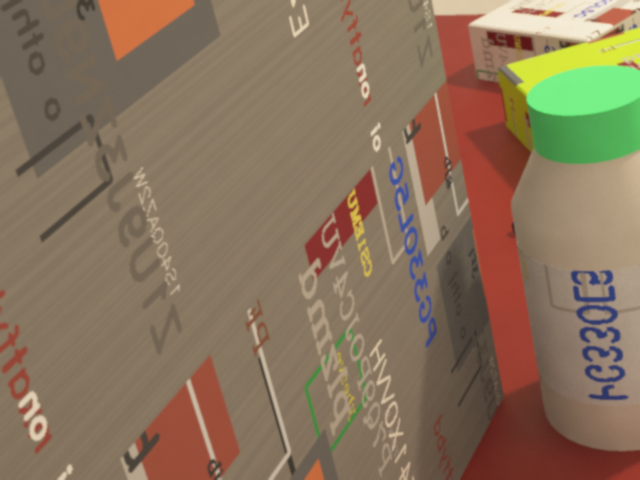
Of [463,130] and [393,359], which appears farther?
[463,130]

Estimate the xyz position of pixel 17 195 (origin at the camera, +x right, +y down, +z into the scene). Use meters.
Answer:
(-0.044, -0.006, 0.182)

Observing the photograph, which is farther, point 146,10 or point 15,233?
point 146,10

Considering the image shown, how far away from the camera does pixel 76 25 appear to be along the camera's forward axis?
0.192 meters

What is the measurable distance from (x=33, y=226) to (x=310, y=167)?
85mm

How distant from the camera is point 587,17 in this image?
547 millimetres

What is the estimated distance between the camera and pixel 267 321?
24.6 centimetres

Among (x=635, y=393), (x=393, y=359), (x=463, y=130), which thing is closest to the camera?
(x=393, y=359)

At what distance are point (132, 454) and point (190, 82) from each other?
65mm

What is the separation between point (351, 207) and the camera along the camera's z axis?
0.905 ft

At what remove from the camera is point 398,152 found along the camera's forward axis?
0.973 ft

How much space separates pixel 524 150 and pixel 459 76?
0.097m

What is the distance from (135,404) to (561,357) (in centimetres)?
15.3

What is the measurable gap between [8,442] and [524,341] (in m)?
0.234

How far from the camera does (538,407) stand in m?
0.359

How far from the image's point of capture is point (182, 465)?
0.222m

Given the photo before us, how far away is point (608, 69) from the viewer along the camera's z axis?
31.9 centimetres

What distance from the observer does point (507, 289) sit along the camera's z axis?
1.373ft

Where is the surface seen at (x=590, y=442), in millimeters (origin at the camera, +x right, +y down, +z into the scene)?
(73, 54, 338)

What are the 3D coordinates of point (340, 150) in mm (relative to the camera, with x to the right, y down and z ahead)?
(4, -19, 271)

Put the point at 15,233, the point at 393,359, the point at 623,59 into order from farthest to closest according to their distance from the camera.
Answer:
the point at 623,59 → the point at 393,359 → the point at 15,233

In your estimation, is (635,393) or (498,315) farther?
(498,315)

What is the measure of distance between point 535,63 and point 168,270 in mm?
328
